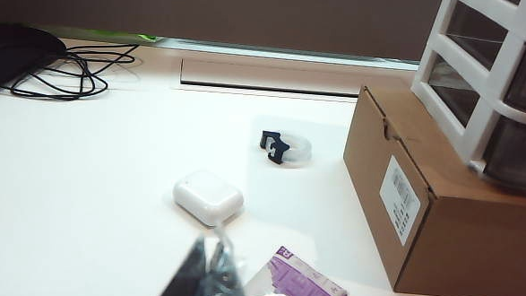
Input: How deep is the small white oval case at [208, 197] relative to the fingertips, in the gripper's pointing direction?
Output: 185 mm.
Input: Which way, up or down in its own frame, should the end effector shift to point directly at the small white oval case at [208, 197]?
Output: Down.
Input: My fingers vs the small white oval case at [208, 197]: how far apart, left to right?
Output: Left by 27 mm.
